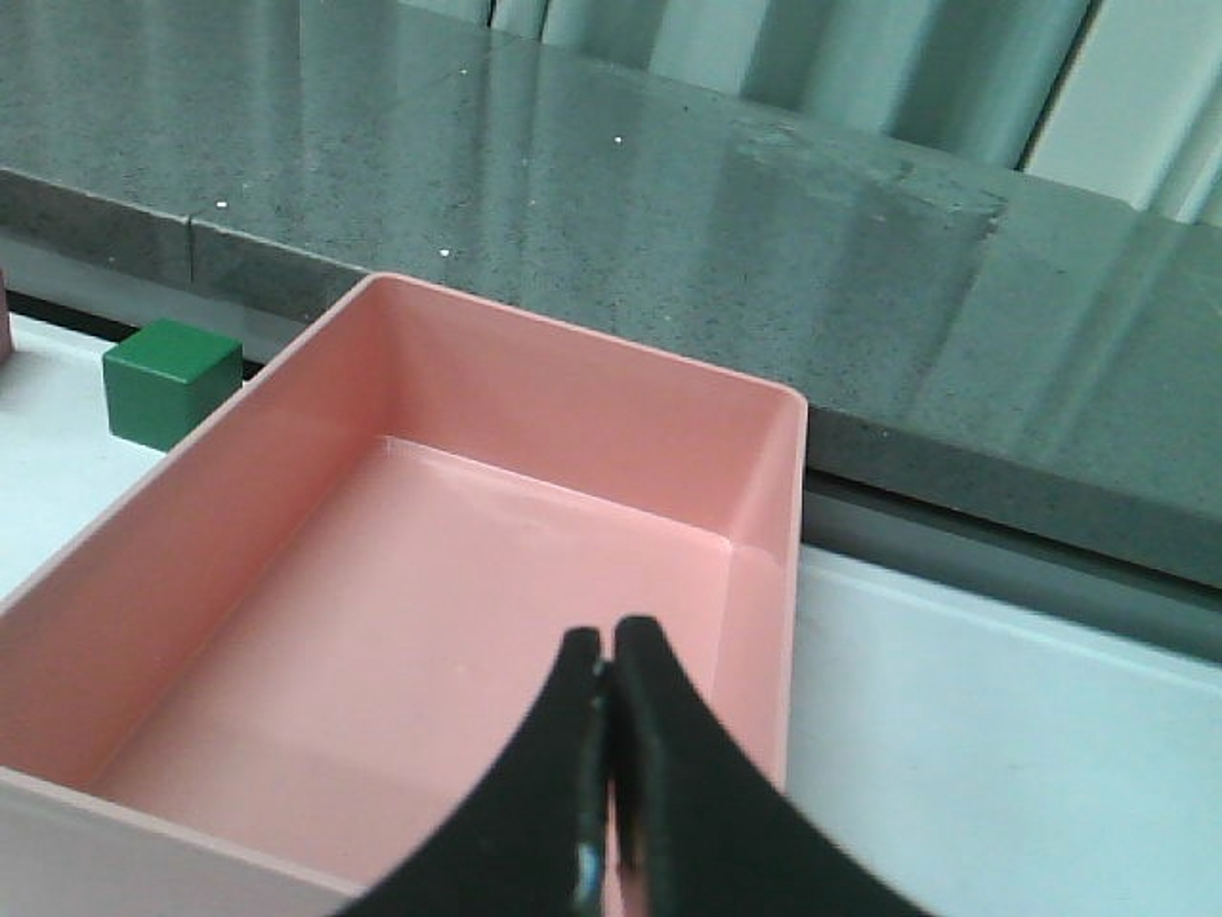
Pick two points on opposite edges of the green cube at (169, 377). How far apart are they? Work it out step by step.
Actual size: about 6.7 cm
Edges: (150, 446), (184, 325)
Apparent size = sqrt((184 - 150)^2 + (446 - 325)^2) = 126 px
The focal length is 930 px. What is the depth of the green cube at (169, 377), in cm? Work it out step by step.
Distance = focal length * actual size / apparent size = 930 * 6.7 / 126 = 49.5 cm
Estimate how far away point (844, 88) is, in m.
1.029
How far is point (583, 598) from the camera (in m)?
0.471
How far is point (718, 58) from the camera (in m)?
1.012
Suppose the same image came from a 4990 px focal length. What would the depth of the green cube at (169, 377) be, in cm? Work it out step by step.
Distance = focal length * actual size / apparent size = 4990 * 6.7 / 126 = 265.3 cm
